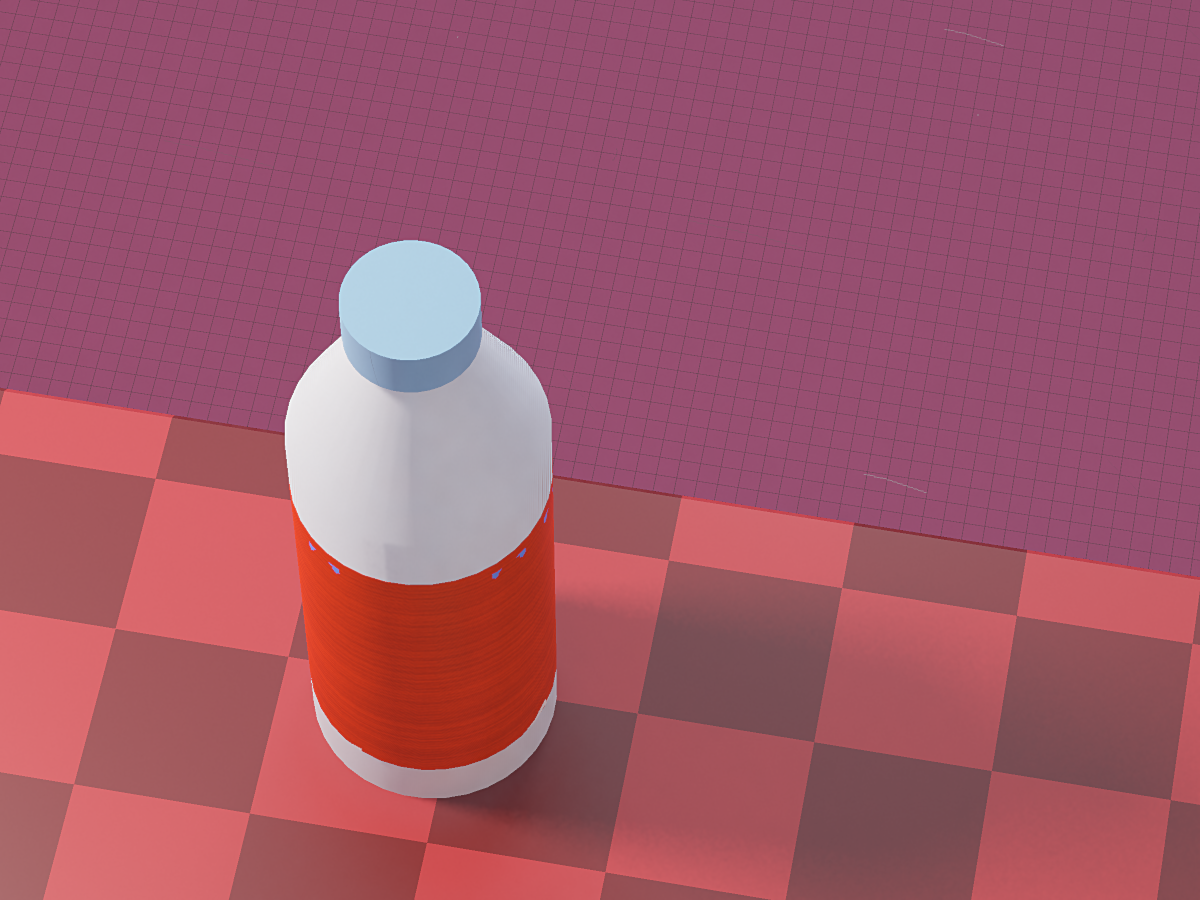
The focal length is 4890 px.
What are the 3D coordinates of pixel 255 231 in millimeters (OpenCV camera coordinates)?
(-163, -104, 2321)

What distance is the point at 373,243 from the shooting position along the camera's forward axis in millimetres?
2317

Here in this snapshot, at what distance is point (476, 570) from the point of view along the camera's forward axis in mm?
1079

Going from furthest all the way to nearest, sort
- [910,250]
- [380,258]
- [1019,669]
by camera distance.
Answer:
[910,250] → [1019,669] → [380,258]

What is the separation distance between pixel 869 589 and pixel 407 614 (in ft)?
0.501

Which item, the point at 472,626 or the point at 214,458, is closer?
the point at 472,626

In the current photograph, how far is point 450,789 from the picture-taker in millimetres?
1165

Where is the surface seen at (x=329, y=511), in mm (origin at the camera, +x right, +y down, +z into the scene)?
(-59, 13, 1066)

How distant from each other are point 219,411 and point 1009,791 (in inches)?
44.84

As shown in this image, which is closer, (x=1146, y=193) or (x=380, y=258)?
(x=380, y=258)

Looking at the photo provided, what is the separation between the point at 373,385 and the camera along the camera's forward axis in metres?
1.043

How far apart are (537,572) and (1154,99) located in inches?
51.18

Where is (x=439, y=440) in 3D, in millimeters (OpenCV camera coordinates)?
(-34, -2, 1049)

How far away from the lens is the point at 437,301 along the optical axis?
103.3 cm

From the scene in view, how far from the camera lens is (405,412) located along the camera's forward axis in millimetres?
1044

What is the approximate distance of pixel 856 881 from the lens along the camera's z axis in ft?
3.796

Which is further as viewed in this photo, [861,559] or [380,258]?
[861,559]

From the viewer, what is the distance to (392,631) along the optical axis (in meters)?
1.098

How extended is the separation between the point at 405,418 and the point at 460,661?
0.087m

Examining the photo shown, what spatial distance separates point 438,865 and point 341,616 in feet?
0.277

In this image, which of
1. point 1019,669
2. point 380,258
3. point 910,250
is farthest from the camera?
point 910,250

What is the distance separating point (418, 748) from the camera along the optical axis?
3.760 feet

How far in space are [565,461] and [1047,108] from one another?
30.4 centimetres
